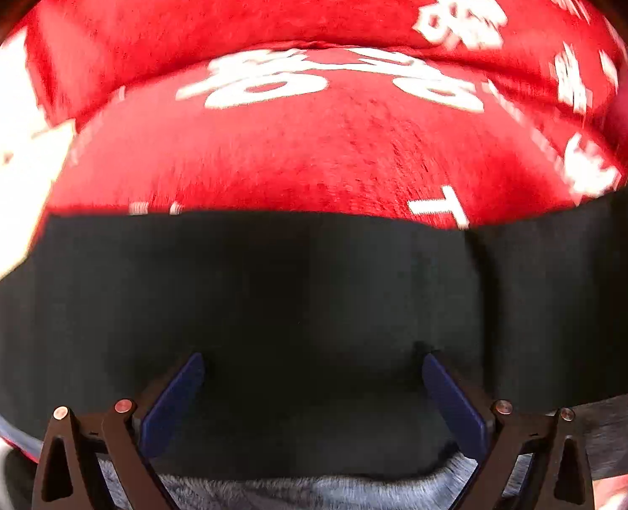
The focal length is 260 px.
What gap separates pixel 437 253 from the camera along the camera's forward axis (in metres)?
0.123

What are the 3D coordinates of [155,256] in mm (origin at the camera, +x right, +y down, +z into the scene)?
(-84, -1, 120)

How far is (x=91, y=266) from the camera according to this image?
115 mm

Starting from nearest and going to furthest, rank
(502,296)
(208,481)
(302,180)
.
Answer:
1. (208,481)
2. (502,296)
3. (302,180)

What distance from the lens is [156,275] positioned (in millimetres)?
116

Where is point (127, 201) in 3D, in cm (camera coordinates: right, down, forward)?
(-13.1, -4.1, 14.7)

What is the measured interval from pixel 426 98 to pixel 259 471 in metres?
0.329

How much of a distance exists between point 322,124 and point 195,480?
23.8 cm

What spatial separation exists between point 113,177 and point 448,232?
0.808 feet

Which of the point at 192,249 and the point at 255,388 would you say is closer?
the point at 255,388

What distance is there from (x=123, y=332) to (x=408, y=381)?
5.60 inches

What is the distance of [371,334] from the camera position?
0.107 meters

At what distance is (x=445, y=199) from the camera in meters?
0.154

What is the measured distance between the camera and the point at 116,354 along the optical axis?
99 millimetres

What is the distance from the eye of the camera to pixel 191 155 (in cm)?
16.5

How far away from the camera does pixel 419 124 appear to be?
192 mm

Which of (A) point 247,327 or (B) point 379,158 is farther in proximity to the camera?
(B) point 379,158

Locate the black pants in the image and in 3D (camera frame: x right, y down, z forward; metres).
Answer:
(293, 292), at (-0.009, 0.017, 0.116)
